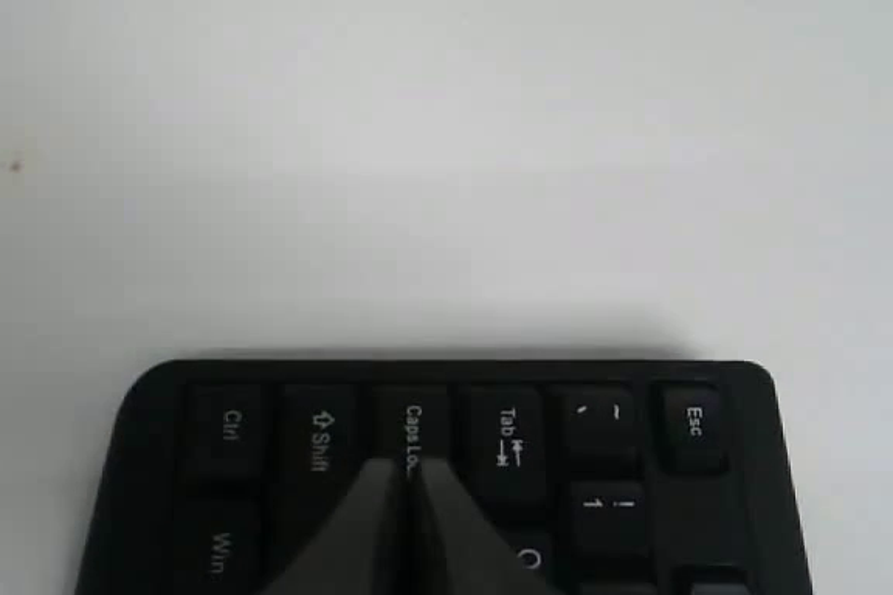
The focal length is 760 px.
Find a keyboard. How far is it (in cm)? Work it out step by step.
Location: (630, 487)
Edge pixels: (86, 551), (803, 551)
Size in pixels = 803 - 86 = 717 px
Physical size ~ 14.0 cm
Distance from the camera = focal length * physical size / size in pixels = 760 * 14.0 / 717 = 14.8 cm
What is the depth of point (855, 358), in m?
0.183
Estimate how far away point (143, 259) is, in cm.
18.8
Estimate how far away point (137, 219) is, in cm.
19.2
